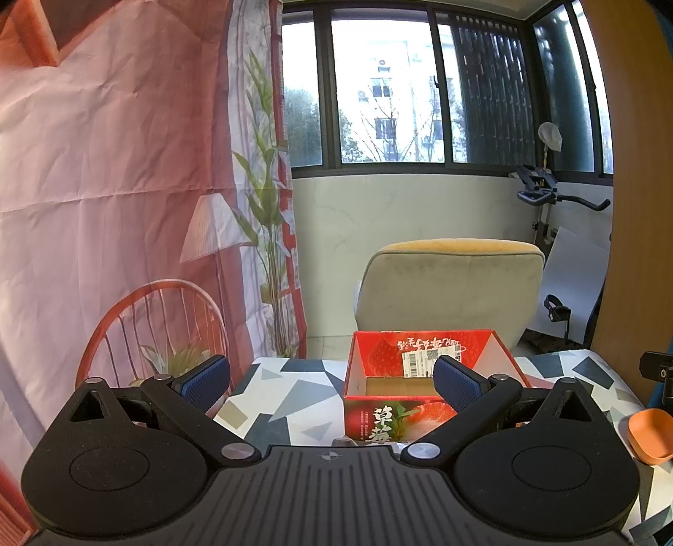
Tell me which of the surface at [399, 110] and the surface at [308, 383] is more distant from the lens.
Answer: the surface at [399, 110]
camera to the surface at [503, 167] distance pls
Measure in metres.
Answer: ~1.840 m
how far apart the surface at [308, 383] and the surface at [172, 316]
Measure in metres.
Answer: ~0.358 m
